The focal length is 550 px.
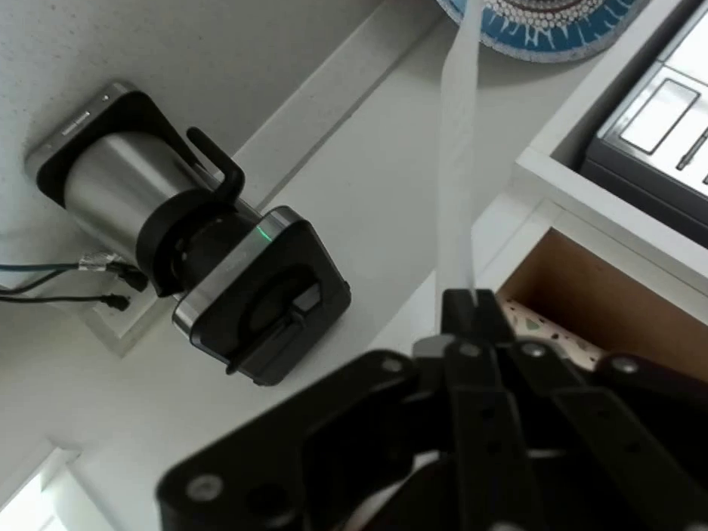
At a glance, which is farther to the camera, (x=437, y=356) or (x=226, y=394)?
(x=226, y=394)

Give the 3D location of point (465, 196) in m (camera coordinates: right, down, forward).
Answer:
(0.033, -0.021, 0.165)

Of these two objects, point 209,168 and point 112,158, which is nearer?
point 112,158

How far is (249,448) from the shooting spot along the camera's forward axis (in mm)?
94

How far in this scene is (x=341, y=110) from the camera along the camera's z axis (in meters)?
0.94

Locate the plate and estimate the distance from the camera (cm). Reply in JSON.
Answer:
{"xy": [554, 35], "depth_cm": 88.7}

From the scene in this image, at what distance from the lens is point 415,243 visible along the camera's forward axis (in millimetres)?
842

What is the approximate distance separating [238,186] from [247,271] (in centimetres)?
17.6

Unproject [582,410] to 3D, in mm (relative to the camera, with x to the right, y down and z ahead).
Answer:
(40, 26, 97)

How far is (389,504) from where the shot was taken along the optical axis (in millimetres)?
85

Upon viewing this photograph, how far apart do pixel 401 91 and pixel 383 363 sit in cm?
88.9

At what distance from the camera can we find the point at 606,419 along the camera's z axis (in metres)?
0.09

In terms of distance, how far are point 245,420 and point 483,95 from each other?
0.64m

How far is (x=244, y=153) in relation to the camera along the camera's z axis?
0.94m

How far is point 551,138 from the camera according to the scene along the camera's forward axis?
17.27 inches

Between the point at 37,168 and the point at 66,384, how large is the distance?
1.209ft

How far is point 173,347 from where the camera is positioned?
0.85 meters

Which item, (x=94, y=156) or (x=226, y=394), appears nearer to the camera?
(x=94, y=156)
